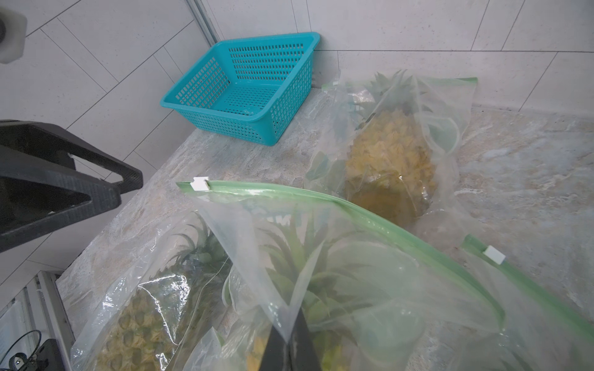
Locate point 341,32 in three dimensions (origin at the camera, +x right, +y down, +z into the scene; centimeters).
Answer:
(10.4, -29.6, 40.3)

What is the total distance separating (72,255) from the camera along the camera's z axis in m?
0.559

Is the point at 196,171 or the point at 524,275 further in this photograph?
the point at 196,171

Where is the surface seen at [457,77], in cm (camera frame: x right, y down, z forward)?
(29.1, -19.2, 35.7)

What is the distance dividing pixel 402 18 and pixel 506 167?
267 mm

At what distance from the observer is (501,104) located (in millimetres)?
353

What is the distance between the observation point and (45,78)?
0.428 metres

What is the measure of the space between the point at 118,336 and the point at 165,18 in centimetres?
66.3

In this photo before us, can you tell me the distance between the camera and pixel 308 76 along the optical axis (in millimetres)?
475

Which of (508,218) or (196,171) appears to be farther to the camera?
(196,171)

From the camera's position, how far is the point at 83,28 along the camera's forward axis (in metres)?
0.443

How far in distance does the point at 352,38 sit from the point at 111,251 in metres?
0.675

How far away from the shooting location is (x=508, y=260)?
24.9 cm

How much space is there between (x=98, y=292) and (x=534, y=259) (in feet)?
2.366

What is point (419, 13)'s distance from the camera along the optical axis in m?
0.322

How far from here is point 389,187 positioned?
0.233m

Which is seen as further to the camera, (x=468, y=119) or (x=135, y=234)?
(x=135, y=234)

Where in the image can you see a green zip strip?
(321,195)
